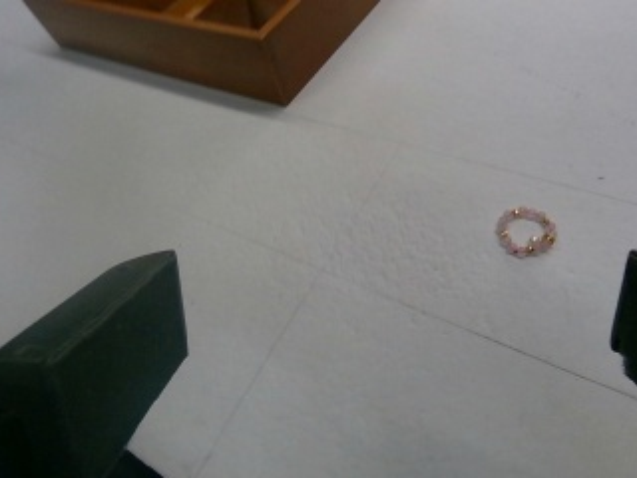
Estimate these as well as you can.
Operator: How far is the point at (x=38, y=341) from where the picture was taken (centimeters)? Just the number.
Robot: 6.1
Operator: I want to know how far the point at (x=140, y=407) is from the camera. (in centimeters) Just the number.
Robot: 7.6
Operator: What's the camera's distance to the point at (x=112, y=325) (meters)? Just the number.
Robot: 0.068
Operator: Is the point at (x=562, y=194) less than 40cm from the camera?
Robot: Yes.
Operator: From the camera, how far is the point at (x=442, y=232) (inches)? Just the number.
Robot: 8.3
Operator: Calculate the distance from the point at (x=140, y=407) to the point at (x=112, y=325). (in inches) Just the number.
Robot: 0.7
